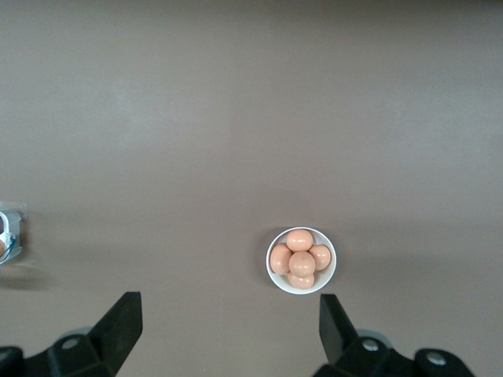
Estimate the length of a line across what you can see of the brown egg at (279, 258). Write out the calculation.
True size ≈ 5.0 cm
Edge pixels: (277, 273), (283, 244)
Apparent size = √((283 - 277)² + (273 - 244)²) = 30 px
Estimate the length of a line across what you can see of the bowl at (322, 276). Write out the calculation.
True size ≈ 11.9 cm
Edge pixels: (266, 260), (335, 260)
Apparent size = 335 - 266 = 69 px
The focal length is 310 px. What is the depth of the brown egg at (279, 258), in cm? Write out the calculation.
Distance from the camera = focal length × true size / apparent size = 310 × 5.0 / 30 = 51.7 cm
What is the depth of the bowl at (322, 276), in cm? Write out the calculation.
Distance from the camera = focal length × true size / apparent size = 310 × 11.9 / 69 = 53.5 cm
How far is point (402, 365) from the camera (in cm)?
10.1
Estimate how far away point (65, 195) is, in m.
0.557
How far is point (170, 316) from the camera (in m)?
0.579
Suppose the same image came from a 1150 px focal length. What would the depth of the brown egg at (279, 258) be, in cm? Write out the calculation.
Distance from the camera = focal length × true size / apparent size = 1150 × 5.0 / 30 = 191.7 cm
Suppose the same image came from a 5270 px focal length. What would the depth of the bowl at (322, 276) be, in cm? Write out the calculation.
Distance from the camera = focal length × true size / apparent size = 5270 × 11.9 / 69 = 908.9 cm
